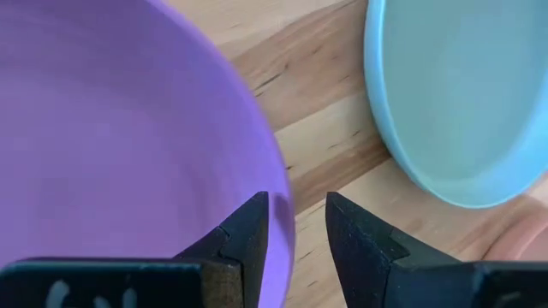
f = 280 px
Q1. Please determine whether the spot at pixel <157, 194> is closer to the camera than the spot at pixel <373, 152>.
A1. Yes

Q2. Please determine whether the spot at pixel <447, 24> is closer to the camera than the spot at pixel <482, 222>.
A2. Yes

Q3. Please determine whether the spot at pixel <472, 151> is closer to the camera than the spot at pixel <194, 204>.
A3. No

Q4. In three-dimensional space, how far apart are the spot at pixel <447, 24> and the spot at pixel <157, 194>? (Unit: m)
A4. Roughly 0.182 m.

